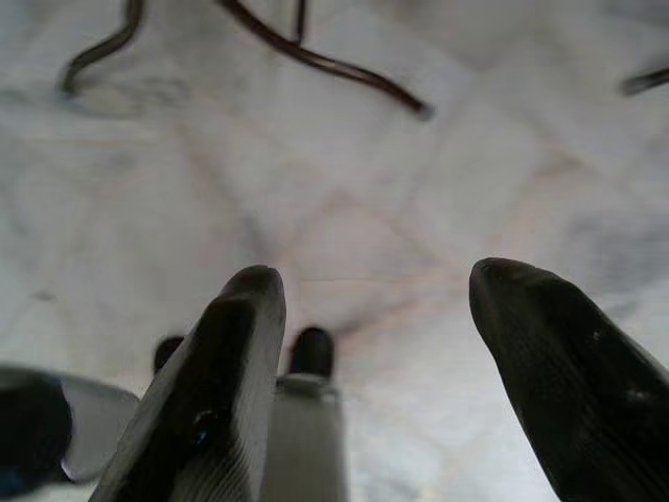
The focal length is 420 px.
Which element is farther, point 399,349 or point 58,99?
point 58,99

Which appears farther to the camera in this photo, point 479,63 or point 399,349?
point 479,63

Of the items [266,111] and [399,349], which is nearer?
[399,349]

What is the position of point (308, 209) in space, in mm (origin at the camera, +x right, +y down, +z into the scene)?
(-43, -64, 686)

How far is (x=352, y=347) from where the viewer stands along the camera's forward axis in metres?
0.640

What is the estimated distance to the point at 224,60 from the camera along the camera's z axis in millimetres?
796

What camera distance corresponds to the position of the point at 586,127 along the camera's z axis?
0.799m

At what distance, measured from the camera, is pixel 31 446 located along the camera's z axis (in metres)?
0.282

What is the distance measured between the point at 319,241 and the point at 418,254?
0.156 meters

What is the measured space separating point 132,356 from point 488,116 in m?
0.735

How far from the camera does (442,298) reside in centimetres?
63.9

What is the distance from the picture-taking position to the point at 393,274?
0.652 m

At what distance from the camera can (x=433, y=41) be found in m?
0.803

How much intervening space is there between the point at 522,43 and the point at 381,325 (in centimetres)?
62.3

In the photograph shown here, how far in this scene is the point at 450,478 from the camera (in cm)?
59.6

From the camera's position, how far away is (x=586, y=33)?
832mm

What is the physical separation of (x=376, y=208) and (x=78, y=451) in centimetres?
48.9

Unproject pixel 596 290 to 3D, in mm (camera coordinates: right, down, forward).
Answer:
(388, 60, 629)

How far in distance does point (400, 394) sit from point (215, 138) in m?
0.538

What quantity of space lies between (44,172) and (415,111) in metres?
0.700

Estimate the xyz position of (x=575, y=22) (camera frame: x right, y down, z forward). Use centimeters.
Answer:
(47.4, -44.9, 83.4)
